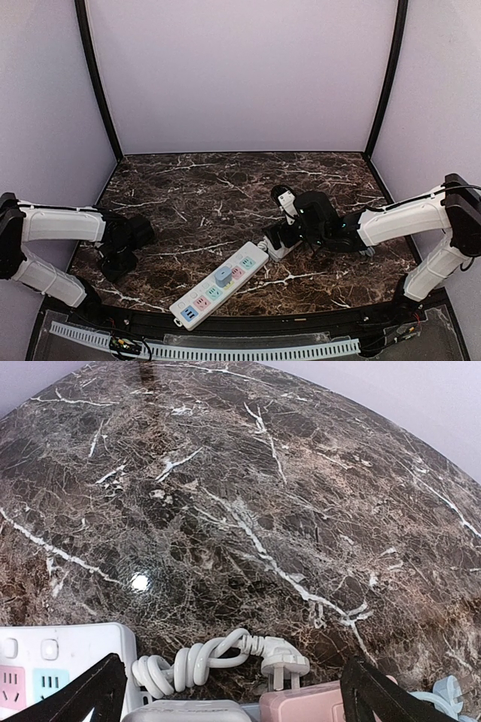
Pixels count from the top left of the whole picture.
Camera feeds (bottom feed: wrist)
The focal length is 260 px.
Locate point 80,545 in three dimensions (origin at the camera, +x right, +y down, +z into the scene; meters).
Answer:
(-0.145, 0.003, 0.216)

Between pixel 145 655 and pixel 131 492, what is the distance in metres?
0.162

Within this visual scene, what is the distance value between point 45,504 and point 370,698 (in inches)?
12.88

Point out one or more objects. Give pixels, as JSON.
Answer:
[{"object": "pale grey adapter", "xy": [188, 713]}]

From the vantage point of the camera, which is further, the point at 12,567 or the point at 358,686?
the point at 12,567

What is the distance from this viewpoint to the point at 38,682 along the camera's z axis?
0.415 ft

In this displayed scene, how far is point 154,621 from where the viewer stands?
187 mm

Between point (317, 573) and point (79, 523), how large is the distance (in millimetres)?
233

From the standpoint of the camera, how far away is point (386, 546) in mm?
231

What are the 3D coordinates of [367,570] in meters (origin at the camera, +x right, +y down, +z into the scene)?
(0.125, 0.026, 0.217)

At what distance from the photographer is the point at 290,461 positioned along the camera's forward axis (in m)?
0.282

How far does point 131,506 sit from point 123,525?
2.3 centimetres

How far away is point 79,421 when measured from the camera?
322 mm

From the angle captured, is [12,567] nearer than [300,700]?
No

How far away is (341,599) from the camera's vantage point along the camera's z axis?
20.2cm

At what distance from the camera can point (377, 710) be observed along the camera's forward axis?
6.3cm

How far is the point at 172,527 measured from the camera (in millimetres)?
231

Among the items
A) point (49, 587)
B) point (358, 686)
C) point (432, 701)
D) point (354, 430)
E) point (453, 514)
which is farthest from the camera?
point (354, 430)
